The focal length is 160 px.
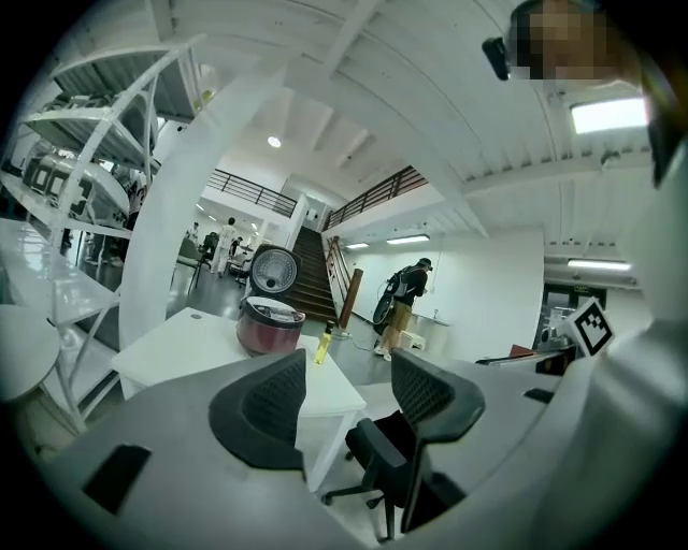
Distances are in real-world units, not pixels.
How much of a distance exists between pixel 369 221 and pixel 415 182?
132.7 centimetres

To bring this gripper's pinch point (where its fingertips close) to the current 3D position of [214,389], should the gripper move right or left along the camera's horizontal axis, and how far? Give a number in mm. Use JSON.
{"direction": "left", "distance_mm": 54}

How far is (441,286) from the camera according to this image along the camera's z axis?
2.920 metres

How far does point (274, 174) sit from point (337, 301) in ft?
17.168

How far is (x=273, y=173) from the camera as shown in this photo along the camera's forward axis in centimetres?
522.7

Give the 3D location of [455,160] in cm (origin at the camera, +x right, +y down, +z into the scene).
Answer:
(125.0, -130.5, 145.4)

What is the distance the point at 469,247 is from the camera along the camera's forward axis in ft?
8.602

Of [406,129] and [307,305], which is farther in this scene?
[307,305]

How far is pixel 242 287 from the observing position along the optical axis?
137.40 inches

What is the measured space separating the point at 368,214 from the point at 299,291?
2.409 metres

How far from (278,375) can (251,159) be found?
283.80 inches

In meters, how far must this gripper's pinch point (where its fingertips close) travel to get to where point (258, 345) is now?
0.536

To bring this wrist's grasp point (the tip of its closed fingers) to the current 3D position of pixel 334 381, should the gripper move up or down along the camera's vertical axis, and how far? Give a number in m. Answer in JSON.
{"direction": "down", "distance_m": 0.388}

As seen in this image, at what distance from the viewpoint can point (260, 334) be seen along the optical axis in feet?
1.619

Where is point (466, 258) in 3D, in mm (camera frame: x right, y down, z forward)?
(2211, -261, 2632)

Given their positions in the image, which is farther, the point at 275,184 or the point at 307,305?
the point at 275,184

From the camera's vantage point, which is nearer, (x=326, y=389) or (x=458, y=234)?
(x=326, y=389)

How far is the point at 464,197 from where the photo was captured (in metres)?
1.721

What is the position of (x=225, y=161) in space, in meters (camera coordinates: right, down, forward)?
(-4.450, -4.028, 4.342)

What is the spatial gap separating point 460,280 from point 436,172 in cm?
199.5

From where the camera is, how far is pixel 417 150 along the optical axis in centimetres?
138.1

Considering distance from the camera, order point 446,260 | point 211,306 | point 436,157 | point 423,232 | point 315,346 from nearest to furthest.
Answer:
point 315,346 < point 436,157 < point 211,306 < point 446,260 < point 423,232

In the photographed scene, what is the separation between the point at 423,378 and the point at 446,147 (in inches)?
85.22

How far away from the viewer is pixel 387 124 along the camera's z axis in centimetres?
120.0

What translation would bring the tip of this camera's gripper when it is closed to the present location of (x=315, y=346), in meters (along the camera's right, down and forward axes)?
(-0.190, 0.365, 0.743)

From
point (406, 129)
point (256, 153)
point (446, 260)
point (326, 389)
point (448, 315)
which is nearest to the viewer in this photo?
point (326, 389)

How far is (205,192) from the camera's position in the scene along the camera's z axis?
425.8cm
